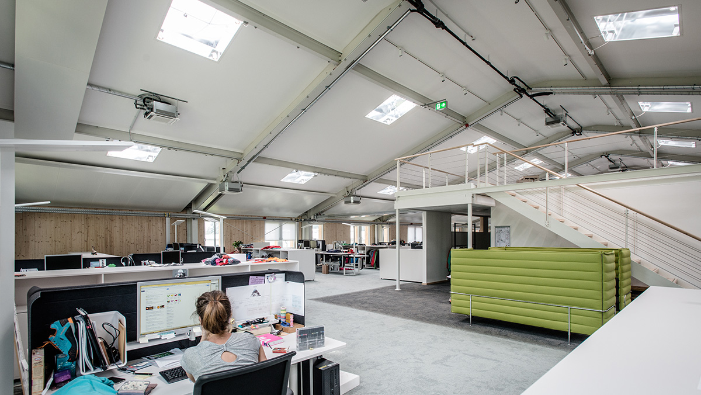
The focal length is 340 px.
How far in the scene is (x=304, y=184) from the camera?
12.9m

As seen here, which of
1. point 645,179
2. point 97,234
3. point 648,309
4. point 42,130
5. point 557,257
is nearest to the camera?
point 648,309

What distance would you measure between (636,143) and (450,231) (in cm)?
678

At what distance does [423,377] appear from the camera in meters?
3.52

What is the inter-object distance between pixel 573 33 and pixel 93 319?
7.23 metres

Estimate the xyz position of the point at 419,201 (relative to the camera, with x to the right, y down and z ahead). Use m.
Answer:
(1.80, 0.10, 9.04)

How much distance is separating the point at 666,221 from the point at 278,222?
13201mm

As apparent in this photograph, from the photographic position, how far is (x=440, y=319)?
19.2 feet

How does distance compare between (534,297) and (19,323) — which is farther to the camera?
(534,297)

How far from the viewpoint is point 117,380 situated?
6.71 feet

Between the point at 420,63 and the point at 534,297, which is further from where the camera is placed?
the point at 420,63

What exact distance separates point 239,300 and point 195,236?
11255 millimetres

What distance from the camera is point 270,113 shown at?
8.02 metres

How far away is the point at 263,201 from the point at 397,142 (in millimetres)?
5922

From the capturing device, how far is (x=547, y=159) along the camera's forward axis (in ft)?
46.5

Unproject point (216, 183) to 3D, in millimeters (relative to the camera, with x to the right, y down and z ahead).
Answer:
(-4151, -443, 10680)

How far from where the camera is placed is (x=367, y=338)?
4836 millimetres

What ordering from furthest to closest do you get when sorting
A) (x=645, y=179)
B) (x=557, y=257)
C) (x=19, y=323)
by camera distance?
(x=645, y=179)
(x=557, y=257)
(x=19, y=323)

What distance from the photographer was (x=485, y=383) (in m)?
3.39

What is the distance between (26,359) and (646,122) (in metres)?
12.6

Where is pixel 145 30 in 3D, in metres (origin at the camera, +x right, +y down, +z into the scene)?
(-3.08, -2.50, 5.18)

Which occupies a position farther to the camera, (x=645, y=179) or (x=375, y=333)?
(x=645, y=179)

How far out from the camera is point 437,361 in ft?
13.0
